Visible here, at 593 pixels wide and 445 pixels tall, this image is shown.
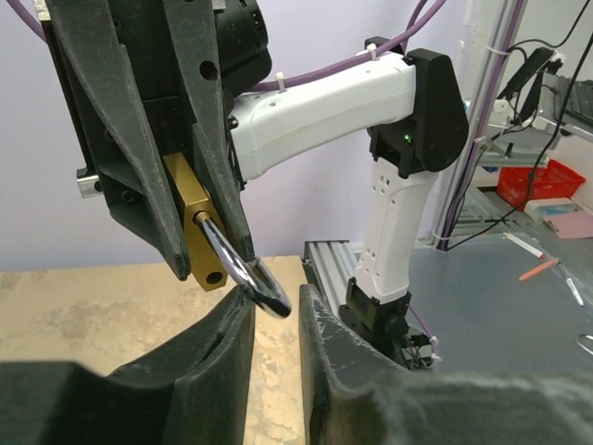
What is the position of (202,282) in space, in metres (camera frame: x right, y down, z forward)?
(-0.036, 0.023, 0.152)

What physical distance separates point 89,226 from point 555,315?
2.926ft

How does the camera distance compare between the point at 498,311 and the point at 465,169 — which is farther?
the point at 465,169

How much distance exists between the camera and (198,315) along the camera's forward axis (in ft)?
2.249

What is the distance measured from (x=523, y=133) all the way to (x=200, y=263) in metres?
0.819

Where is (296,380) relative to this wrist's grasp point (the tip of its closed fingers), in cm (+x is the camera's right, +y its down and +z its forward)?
(0.7, 20.9, 44.3)

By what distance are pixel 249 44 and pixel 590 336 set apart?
2.510ft

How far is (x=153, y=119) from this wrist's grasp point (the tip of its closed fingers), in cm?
9.9

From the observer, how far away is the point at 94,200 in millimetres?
728

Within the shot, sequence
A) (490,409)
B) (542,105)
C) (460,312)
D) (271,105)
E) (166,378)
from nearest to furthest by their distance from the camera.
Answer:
(490,409) < (166,378) < (271,105) < (542,105) < (460,312)

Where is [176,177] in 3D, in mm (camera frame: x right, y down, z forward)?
(-47, -17, 155)

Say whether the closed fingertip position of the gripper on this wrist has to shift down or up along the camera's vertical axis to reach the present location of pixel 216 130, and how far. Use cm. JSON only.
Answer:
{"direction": "up", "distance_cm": 6.3}

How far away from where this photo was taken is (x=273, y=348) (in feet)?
2.101

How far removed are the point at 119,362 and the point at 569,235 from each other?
2.693 m

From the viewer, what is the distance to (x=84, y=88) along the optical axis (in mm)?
149

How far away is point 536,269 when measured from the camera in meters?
0.838

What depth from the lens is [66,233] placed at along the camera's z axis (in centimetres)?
75.1

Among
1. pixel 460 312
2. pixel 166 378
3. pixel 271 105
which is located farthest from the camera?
pixel 460 312

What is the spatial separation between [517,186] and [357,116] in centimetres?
274.3

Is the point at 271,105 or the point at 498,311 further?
the point at 498,311

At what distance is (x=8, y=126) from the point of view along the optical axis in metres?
0.639

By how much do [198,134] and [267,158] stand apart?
0.169 metres

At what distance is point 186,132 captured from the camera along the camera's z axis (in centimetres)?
17.6

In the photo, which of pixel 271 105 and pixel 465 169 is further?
pixel 465 169

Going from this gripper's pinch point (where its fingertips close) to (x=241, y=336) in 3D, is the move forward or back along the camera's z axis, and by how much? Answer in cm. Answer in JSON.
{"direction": "back", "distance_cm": 4.6}

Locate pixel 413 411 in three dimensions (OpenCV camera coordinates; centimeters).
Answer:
(0.9, 1.5, 3.1)

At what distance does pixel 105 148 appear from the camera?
0.175m
